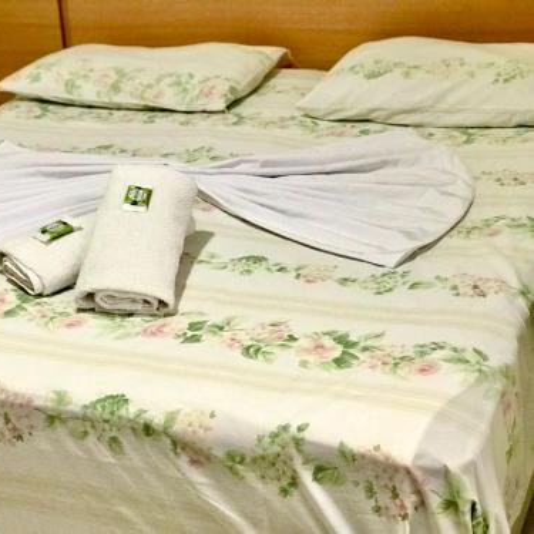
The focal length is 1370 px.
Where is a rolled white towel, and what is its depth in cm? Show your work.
Pixel: (137, 242)
Opposite edges: (113, 312), (163, 167)
Size in pixels = sqrt((163 - 113)**2 + (312 - 167)**2) = 153 px
True size ~ 24.3 cm
Depth = focal length * true size / size in pixels = 1370 * 24.3 / 153 = 217.6 cm
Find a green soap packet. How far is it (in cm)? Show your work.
Pixel: (56, 231)
Opposite edges: (34, 237), (79, 227)
Size in pixels = sqrt((79 - 34)**2 + (237 - 227)**2) = 46 px
True size ~ 7.5 cm
Depth = focal length * true size / size in pixels = 1370 * 7.5 / 46 = 223.4 cm
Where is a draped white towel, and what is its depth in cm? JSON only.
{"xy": [258, 191], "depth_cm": 246.4}
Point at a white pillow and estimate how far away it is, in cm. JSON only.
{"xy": [145, 74], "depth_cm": 314.3}
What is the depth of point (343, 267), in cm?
222.9
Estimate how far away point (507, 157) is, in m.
2.633
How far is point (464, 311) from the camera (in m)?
2.060
